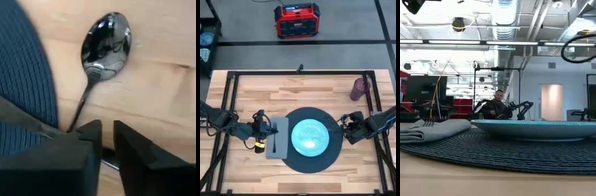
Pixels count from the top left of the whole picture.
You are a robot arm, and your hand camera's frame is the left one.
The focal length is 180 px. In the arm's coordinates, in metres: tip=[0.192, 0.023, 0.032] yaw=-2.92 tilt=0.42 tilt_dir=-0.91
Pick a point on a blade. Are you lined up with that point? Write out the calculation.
Blade: pixel (12, 113)
Spot straight below the gripper: (113, 121)
Offset right in the picture ≈ -0.091 m
Offset up in the picture ≈ 0.005 m
Picture right, in the arm's axes = (cos(yaw), sin(yaw)) = (cos(-2.92), sin(-2.92)) = (-0.976, -0.220)
Picture up, in the arm's axes = (-sin(yaw), cos(yaw)) = (0.220, -0.976)
Move = offset right × picture right + offset up × picture up = -0.091 × (-0.976, -0.220) + 0.005 × (0.220, -0.976) = (0.090, 0.015) m
Goal = tip + move = (0.192, 0.023) + (0.090, 0.015) = (0.282, 0.038) m
Distance to move = √(0.090² + 0.015²) = 0.091 m
Lined up (within 0.02 m)? 0.091 ≥ 0.02, so no
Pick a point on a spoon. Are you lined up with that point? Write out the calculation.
Spoon: pixel (105, 35)
Spot straight below the gripper: (113, 121)
Offset right in the picture ≈ -0.006 m
Offset up in the picture ≈ 0.070 m
Picture right, in the arm's axes = (cos(yaw), sin(yaw)) = (cos(-2.92), sin(-2.92)) = (-0.976, -0.220)
Picture up, in the arm's axes = (-sin(yaw), cos(yaw)) = (0.220, -0.976)
Move = offset right × picture right + offset up × picture up = -0.006 × (-0.976, -0.220) + 0.070 × (0.220, -0.976) = (0.021, -0.067) m
Goal = tip + move = (0.192, 0.023) + (0.021, -0.067) = (0.213, -0.044) m
Distance to move = √(0.021² + (-0.067)²) = 0.070 m
Lined up (within 0.02 m)? 0.070 ≥ 0.02, so no
